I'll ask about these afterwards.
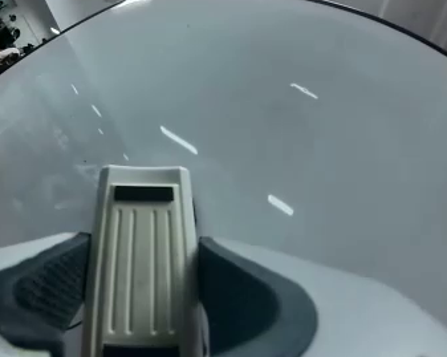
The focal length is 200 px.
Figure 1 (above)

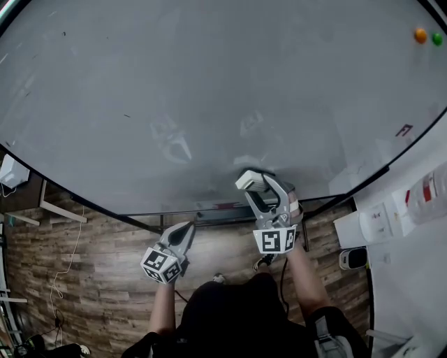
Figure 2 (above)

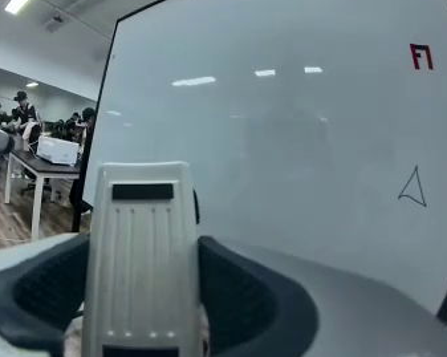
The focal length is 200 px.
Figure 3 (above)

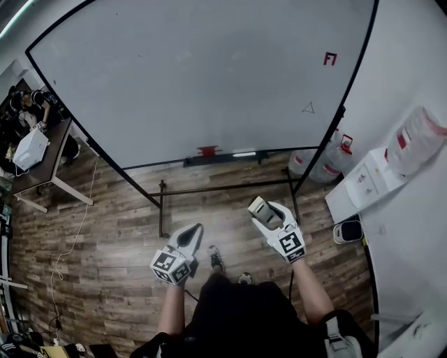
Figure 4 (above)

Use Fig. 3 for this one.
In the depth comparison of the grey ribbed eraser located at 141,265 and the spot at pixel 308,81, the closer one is the grey ribbed eraser located at 141,265.
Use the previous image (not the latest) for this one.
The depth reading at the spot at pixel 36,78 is 263 centimeters.
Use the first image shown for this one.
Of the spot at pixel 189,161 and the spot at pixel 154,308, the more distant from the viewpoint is the spot at pixel 189,161.
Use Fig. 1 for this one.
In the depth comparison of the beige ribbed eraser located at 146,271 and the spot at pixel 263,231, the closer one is the beige ribbed eraser located at 146,271.
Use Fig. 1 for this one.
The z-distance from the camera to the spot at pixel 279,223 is 14 centimeters.
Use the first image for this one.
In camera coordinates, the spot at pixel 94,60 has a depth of 24 centimeters.
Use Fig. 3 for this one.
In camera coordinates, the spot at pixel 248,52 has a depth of 47 centimeters.
